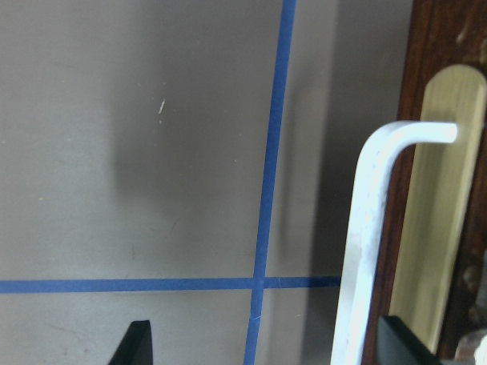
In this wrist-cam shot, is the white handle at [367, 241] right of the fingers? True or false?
True
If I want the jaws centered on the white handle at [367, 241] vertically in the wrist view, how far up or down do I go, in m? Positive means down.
-0.041
